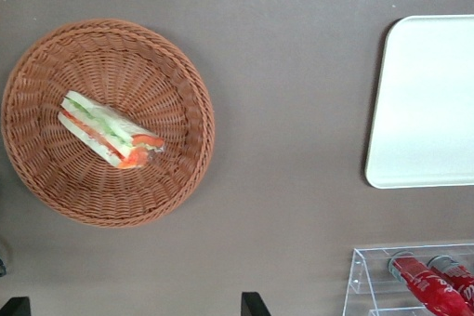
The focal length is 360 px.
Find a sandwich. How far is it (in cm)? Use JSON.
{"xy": [110, 131], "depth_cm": 44.8}
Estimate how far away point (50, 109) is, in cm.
52.5
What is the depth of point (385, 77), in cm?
53.8
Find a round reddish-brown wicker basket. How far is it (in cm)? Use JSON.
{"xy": [166, 199], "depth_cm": 54.6}
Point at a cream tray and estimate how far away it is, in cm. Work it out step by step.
Position in the image: (431, 101)
Endpoints: (423, 16), (423, 187)
Size in the image = 187 − 16 = 171 px
Physical size ≈ 27.0 cm
Distance = focal length × physical size / size in the image = 360 × 27.0 / 171 = 56.8 cm
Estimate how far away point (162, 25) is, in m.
0.504
